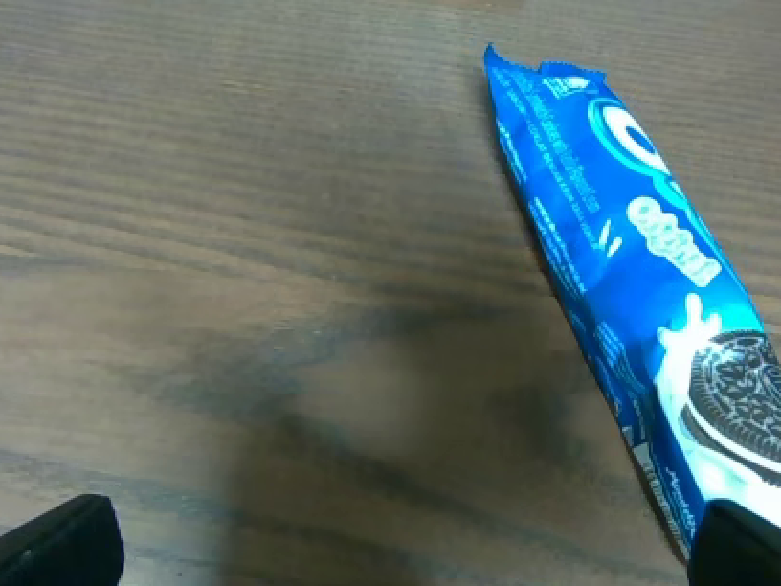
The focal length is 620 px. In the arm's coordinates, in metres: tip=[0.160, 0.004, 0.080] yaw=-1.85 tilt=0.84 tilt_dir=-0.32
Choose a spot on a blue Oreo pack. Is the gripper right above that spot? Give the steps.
Blue Oreo pack: pixel (722, 441)
Spot straight below the gripper: (382, 546)
Gap right in the picture ≈ 0.085 m
Gap up in the picture ≈ 0.024 m
Picture right, in the arm's axes = (cos(yaw), sin(yaw)) = (cos(-1.85), sin(-1.85)) = (-0.276, -0.961)
Picture up, in the arm's axes = (-sin(yaw), cos(yaw)) = (0.961, -0.276)
Move = gap right · picture right + gap up · picture up = 0.085 · (-0.276, -0.961) + 0.024 · (0.961, -0.276) = (0.000, -0.088) m
Goal = tip + move = (0.160, 0.004) + (0.000, -0.088) = (0.160, -0.084) m
Length of the move = √(0.000² + (-0.088)²) = 0.088 m
Lined up (within 0.02 m)? 0.088 ≥ 0.02, so no
